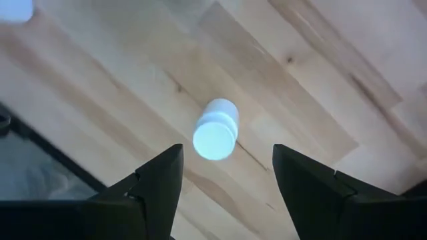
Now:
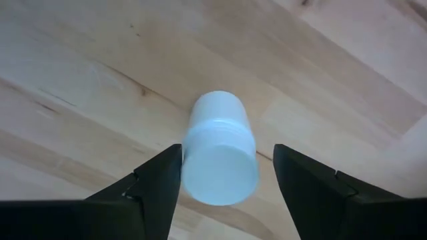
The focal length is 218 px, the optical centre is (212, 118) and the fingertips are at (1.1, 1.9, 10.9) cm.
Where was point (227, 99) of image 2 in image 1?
[229, 105]
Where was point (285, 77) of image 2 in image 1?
[269, 101]
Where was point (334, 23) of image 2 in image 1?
[306, 77]
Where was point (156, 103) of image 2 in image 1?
[185, 98]
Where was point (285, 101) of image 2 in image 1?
[266, 116]
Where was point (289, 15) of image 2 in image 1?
[279, 65]
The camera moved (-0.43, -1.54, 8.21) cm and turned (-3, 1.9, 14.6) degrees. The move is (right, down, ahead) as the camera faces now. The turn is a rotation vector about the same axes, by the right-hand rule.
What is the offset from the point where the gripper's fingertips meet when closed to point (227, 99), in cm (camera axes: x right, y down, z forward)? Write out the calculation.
Same point in image 1: (229, 105)
Lens distortion: small
Without the rotation = (229, 105) rotated by (3, -1.9, -14.6) degrees = (217, 91)
Disparity in x = 217 - 227 = -10 px
Pixels from centre = 217 - 212 = 5 px
Depth = (focal length · move right - pixels from centre · move ahead) / disparity = (218 · (-0.43) - 5 · 8.21) / (-10) = (-93.74 - 41.05) / (-10) = -134.79 / (-10) = 13.5 cm
Right of the camera = (x - centre x) · depth / focal length = (227 - 212) · 13.5 / 218 = 0.9 cm
Down from the camera = (y - centre y) · depth / focal length = (99 - 118) · 13.5 / 218 = -1.2 cm
Offset = (right, down, depth) - fingertips = (0.9, -1.2, 13.5) - (1.1, 1.9, 10.9) = (-0.2, -3.1, 2.6) cm
Is that point where the fingertips would close? no
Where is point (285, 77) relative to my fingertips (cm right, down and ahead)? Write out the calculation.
Same point in image 1: (269, 101)
Lens distortion: small
Without the rotation = (269, 101) rotated by (3, -1.9, -14.6) degrees = (254, 77)
Disparity in x = 254 - 285 = -31 px
Pixels from centre = 254 - 212 = 42 px
Depth = (focal length · move right - pixels from centre · move ahead) / disparity = (218 · (-0.43) - 42 · 8.21) / (-31) = (-93.74 - 344.82) / (-31) = -438.56 / (-31) = 14.1 cm
Right of the camera = (x - centre x) · depth / focal length = (285 - 212) · 14.1 / 218 = 4.7 cm
Down from the camera = (y - centre y) · depth / focal length = (77 - 118) · 14.1 / 218 = -2.7 cm
Offset = (right, down, depth) - fingertips = (4.7, -2.7, 14.1) - (1.1, 1.9, 10.9) = (3.6, -4.6, 3.2) cm
Is that point where the fingertips would close? no
